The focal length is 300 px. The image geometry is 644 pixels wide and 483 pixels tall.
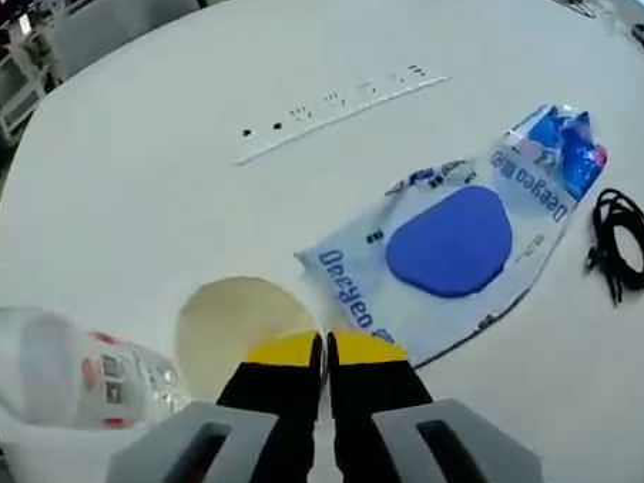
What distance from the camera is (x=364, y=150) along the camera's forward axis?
0.27m

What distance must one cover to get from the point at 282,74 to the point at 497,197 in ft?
0.97

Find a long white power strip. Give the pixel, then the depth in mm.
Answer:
[338, 103], 306 mm

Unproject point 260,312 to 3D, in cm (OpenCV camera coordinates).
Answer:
(-2.6, 3.1, 12.6)

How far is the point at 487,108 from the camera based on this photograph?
28.9 cm

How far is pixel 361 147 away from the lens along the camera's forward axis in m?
0.27

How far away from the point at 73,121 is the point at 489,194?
0.63m

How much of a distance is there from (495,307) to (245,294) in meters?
0.16

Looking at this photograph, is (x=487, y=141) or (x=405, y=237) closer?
(x=405, y=237)

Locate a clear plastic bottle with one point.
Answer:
(46, 366)

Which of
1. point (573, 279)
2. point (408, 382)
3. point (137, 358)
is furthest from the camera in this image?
point (573, 279)

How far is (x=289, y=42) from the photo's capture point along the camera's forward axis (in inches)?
15.37

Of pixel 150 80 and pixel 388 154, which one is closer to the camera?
pixel 388 154

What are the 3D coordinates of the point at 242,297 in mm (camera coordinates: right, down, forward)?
(-34, 25, 126)

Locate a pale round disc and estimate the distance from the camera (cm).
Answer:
[232,325], 12.8 cm

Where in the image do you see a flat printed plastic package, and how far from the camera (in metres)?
(530, 183), 0.209 metres

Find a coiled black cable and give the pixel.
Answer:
(624, 240)

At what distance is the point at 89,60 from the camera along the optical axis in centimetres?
53.4

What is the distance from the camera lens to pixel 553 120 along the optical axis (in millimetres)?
254

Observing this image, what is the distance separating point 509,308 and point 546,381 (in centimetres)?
6.9

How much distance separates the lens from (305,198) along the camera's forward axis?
25.1cm

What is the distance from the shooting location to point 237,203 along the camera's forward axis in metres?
0.25
